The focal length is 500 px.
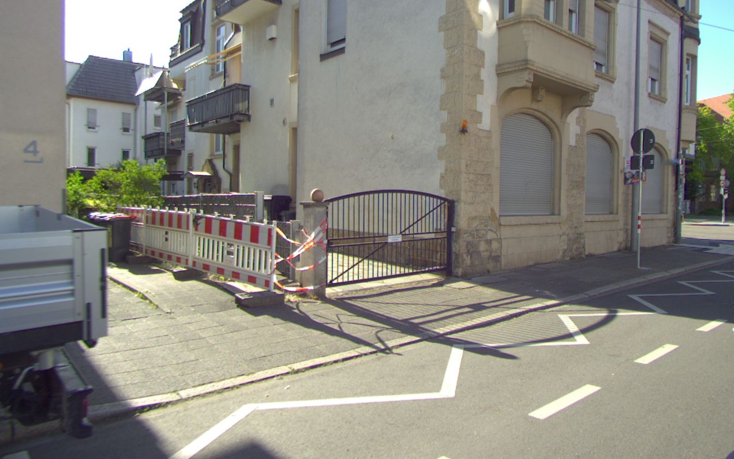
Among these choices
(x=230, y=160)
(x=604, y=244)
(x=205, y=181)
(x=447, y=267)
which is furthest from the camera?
(x=205, y=181)

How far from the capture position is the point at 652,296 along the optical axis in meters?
8.34

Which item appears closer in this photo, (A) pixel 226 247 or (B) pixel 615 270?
(A) pixel 226 247

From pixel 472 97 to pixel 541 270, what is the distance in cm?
379

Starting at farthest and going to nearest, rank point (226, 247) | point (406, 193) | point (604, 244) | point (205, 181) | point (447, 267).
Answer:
point (205, 181) > point (604, 244) > point (406, 193) > point (447, 267) > point (226, 247)

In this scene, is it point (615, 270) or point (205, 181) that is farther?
point (205, 181)

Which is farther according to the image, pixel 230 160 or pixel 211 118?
pixel 230 160

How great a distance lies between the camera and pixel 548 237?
12.0m

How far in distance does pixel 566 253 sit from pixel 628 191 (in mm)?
4820

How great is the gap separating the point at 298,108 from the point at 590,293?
352 inches

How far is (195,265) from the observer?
8400 mm

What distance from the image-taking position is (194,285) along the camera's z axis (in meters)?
7.52

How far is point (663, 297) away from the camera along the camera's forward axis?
8198mm

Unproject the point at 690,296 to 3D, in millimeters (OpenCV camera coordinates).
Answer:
(5277, 1040, 8340)

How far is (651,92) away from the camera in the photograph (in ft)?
55.0

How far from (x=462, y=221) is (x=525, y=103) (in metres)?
3.32

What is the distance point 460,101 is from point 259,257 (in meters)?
5.08

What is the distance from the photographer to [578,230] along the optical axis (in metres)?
13.1

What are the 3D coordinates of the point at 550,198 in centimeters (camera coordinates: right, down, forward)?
(455, -75, 1247)

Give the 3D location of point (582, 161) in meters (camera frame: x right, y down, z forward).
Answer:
(5.65, -1.72, 13.11)

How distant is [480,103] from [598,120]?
238 inches

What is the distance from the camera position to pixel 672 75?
58.8 ft

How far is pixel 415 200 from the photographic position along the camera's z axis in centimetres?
1083
